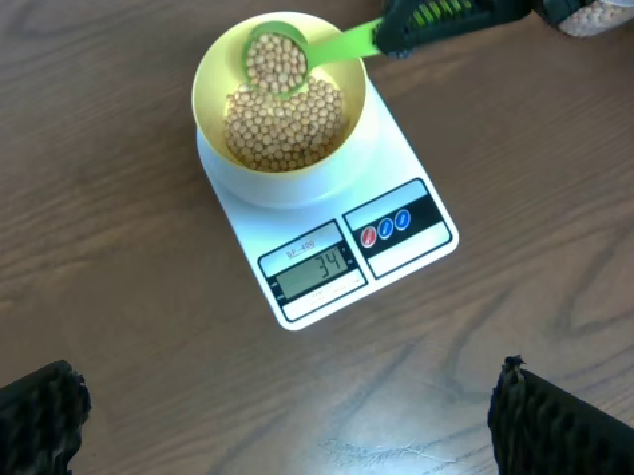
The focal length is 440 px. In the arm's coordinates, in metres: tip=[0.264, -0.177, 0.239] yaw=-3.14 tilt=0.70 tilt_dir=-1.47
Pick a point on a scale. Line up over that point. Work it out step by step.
Scale: pixel (332, 248)
Spot straight below the gripper: (315, 359)
Offset right in the picture: about 0.013 m
Offset up in the picture: about 0.082 m
Picture right, in the arm's axes = (cos(yaw), sin(yaw)) = (cos(-3.14), sin(-3.14)) = (-1.000, -0.002)
Picture up, in the arm's axes = (-sin(yaw), cos(yaw)) = (0.002, -1.000)
Move = offset right * picture right + offset up * picture up = 0.013 * (-1.000, -0.002) + 0.082 * (0.002, -1.000) = (-0.013, -0.082) m
New position = tip + move = (0.264, -0.177) + (-0.013, -0.082) = (0.251, -0.259) m
Length of the move = sqrt((-0.013)^2 + (-0.082)^2) = 0.083 m
Lined up to begin with (within 0.02 m)? 0.083 >= 0.02, so no
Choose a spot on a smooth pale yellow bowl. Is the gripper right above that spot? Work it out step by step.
Smooth pale yellow bowl: pixel (218, 78)
Spot straight below the gripper: (315, 359)
Offset right in the picture: about -0.069 m
Offset up in the picture: about 0.199 m
Picture right, in the arm's axes = (cos(yaw), sin(yaw)) = (cos(-3.14), sin(-3.14)) = (-1.000, -0.002)
Picture up, in the arm's axes = (-sin(yaw), cos(yaw)) = (0.002, -1.000)
Move = offset right * picture right + offset up * picture up = -0.069 * (-1.000, -0.002) + 0.199 * (0.002, -1.000) = (0.069, -0.199) m
New position = tip + move = (0.264, -0.177) + (0.069, -0.199) = (0.333, -0.376) m
Length of the move = sqrt(0.069^2 + (-0.199)^2) = 0.211 m
Lined up (within 0.02 m)? 0.211 >= 0.02, so no
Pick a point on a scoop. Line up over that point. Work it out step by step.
Scoop: pixel (349, 44)
Spot straight below the gripper: (315, 359)
Offset right in the picture: about 0.023 m
Offset up in the picture: about 0.186 m
Picture right, in the arm's axes = (cos(yaw), sin(yaw)) = (cos(-3.14), sin(-3.14)) = (-1.000, -0.002)
Picture up, in the arm's axes = (-sin(yaw), cos(yaw)) = (0.002, -1.000)
Move = offset right * picture right + offset up * picture up = 0.023 * (-1.000, -0.002) + 0.186 * (0.002, -1.000) = (-0.023, -0.186) m
New position = tip + move = (0.264, -0.177) + (-0.023, -0.186) = (0.241, -0.363) m
Length of the move = sqrt((-0.023)^2 + (-0.186)^2) = 0.187 m
Lined up to begin with (within 0.02 m)? 0.187 >= 0.02, so no
